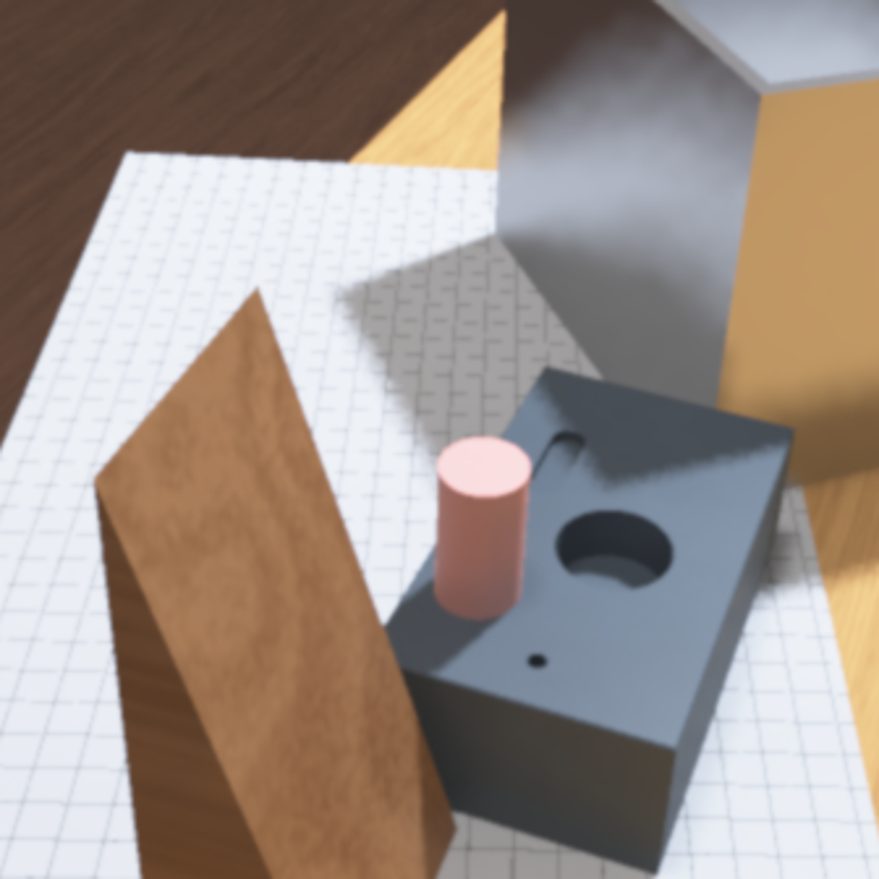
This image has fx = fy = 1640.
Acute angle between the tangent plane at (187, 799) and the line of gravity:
0°
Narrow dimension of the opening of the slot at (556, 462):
1 cm
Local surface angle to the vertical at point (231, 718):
18°
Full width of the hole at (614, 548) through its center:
3 cm
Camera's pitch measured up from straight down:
52°
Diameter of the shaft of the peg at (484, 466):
2 cm
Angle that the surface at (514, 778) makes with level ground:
90°
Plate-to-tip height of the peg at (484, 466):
4 cm
